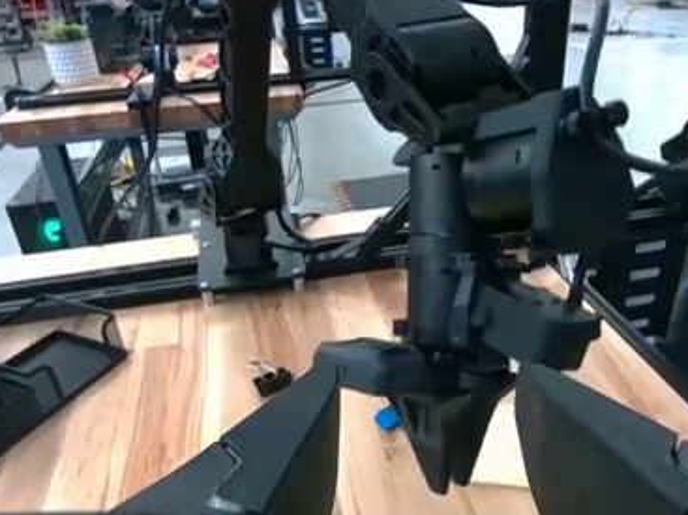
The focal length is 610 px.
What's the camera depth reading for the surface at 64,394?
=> roughly 57.6 cm
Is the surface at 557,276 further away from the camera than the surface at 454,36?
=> yes
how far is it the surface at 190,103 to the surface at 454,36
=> roughly 142.4 cm
